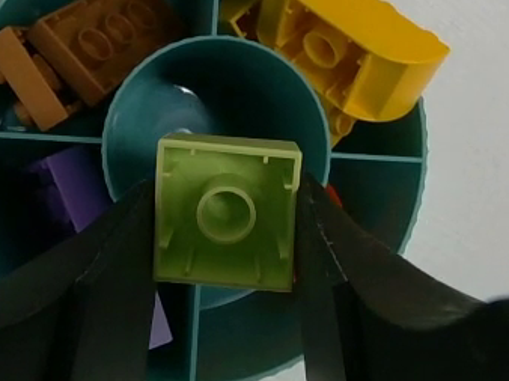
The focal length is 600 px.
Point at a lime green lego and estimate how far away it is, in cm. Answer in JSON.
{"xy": [226, 190], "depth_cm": 13.5}
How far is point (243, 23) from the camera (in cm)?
21.1
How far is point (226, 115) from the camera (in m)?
0.213
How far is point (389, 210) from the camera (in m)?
0.209
